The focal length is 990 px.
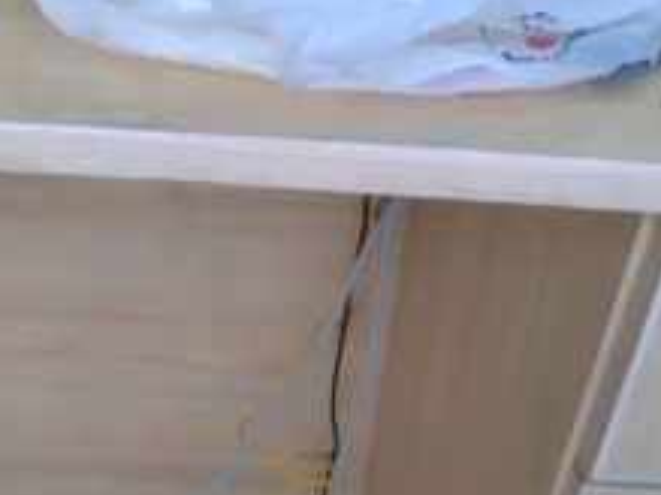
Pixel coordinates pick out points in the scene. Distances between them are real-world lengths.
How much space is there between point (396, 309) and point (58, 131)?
0.562 m

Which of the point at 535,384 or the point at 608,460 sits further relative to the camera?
the point at 535,384

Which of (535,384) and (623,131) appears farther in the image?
(535,384)

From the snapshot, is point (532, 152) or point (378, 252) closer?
point (532, 152)

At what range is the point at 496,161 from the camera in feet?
1.142

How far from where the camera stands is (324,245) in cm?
88.2

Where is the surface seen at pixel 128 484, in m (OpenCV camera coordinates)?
(-0.221, 0.258, 1.038)

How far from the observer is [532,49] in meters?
0.386

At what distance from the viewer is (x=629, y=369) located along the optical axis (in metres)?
0.403

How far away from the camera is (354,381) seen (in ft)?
3.088

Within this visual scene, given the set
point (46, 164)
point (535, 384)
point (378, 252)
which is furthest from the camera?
point (378, 252)

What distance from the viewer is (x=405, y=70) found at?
0.372m

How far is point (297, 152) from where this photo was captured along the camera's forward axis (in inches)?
13.51

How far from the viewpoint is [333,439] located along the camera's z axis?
0.989 meters

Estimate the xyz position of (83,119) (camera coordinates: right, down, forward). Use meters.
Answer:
(-0.086, -0.043, 0.342)

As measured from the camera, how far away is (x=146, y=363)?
37.50 inches

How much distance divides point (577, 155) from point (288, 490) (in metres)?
0.751

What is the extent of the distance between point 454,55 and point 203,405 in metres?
0.672

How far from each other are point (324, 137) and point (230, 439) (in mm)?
704

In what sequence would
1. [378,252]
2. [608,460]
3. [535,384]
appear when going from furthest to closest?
[378,252]
[535,384]
[608,460]

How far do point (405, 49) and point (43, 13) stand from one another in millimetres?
164

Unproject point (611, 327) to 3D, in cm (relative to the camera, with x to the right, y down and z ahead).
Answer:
(11.2, 3.4, 40.7)

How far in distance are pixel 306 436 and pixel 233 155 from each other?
2.238ft
